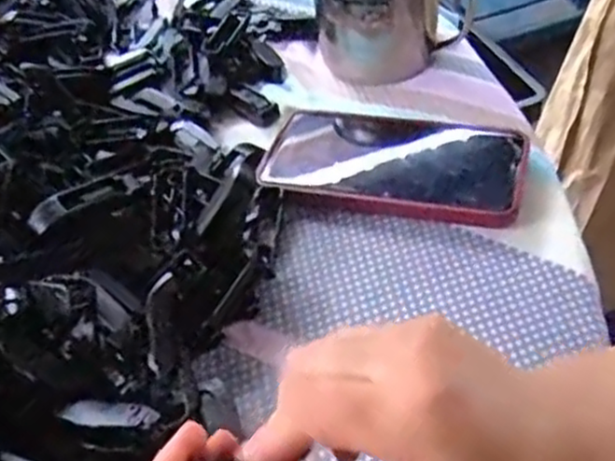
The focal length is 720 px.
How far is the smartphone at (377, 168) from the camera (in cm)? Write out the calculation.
Opposite edges: (268, 149), (523, 182)
Real size parallel to the image plane ≈ 15.7 cm
Size in the image = √((523 − 268)² + (182 − 149)²) = 257 px
Distance from the camera = focal length × real size / size in the image = 720 × 15.7 / 257 = 44.0 cm
